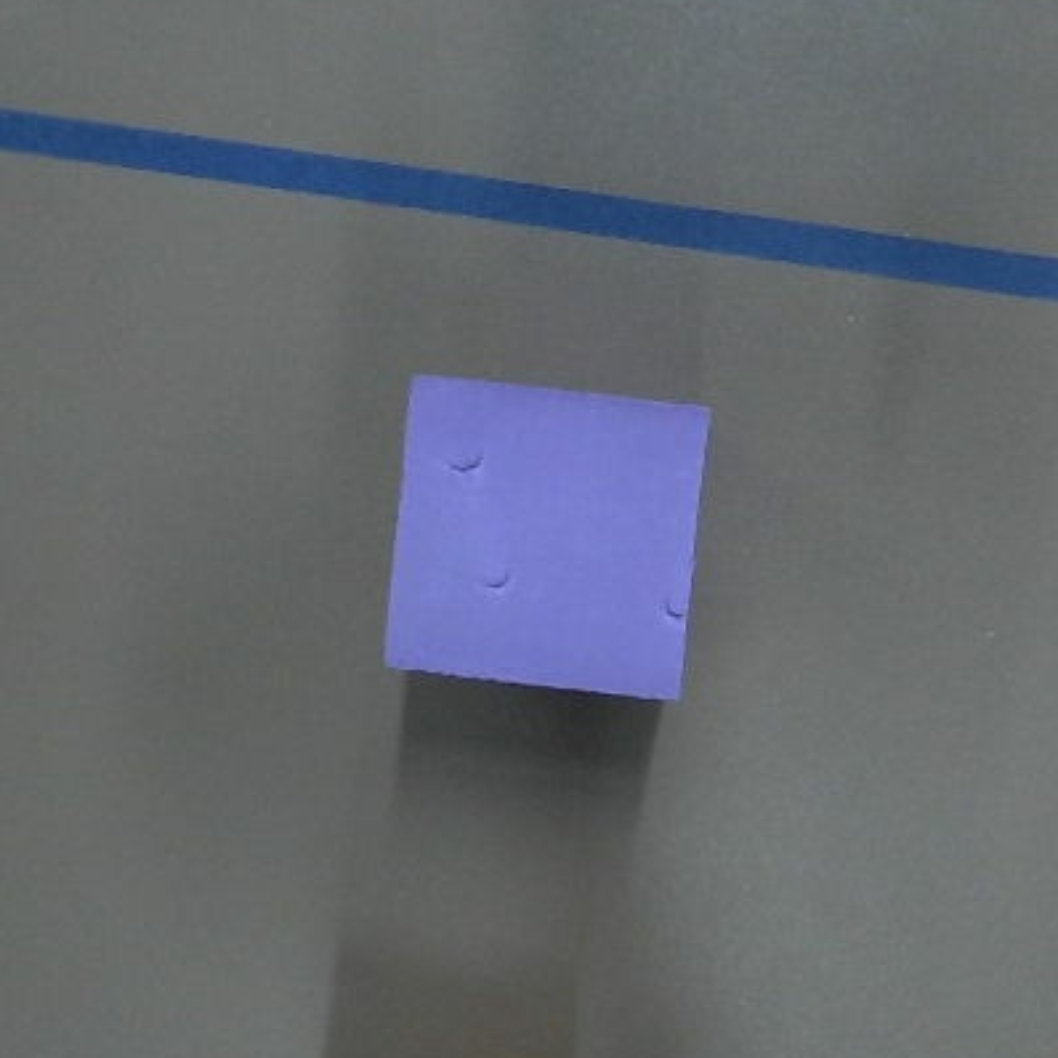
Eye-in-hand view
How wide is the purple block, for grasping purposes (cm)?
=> 6.1
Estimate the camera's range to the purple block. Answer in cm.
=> 24.8
